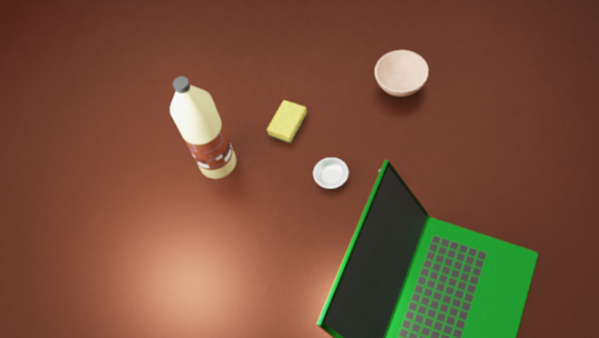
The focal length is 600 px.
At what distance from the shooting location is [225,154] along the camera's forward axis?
134.5 centimetres

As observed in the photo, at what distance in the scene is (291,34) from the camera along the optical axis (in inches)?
62.62

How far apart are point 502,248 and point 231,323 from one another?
0.573 metres

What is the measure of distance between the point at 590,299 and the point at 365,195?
488mm

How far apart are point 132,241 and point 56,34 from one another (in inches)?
28.10

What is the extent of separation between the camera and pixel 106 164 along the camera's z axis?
1457 millimetres

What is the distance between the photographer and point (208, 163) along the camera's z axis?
4.396 feet

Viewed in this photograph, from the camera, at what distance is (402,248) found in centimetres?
120.5

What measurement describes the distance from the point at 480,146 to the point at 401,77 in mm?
260

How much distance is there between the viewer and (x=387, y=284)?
1167 mm

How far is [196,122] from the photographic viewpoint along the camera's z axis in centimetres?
120.1

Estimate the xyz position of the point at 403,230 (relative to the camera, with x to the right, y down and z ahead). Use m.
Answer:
(0.208, 0.122, 1.205)

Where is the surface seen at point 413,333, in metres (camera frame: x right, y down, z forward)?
(0.221, 0.318, 1.171)

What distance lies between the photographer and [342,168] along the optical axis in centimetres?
136.6

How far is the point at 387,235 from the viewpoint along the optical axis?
3.806 ft

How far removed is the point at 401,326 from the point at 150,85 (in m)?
0.874

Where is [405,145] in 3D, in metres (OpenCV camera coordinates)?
(0.244, -0.053, 1.389)
